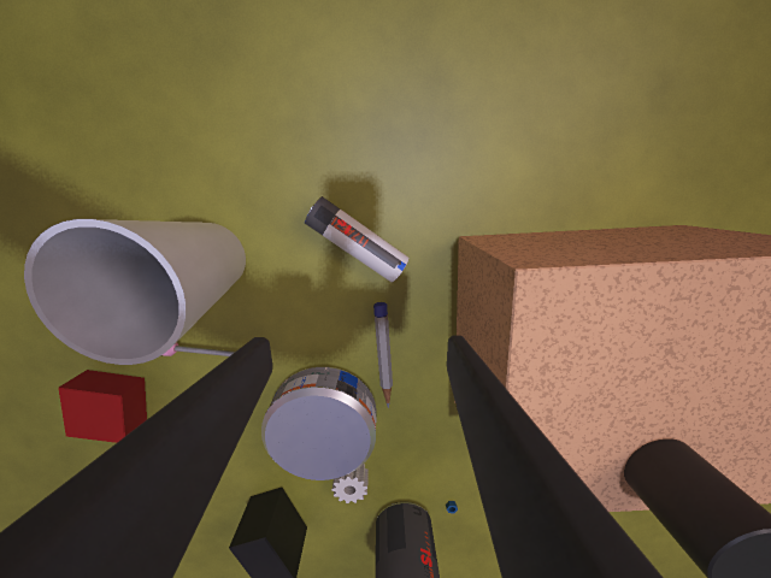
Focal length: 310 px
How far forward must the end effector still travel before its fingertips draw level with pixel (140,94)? 121 mm
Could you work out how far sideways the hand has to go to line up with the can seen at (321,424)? 37 mm to the left
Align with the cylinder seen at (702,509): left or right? right
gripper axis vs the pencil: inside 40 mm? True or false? false
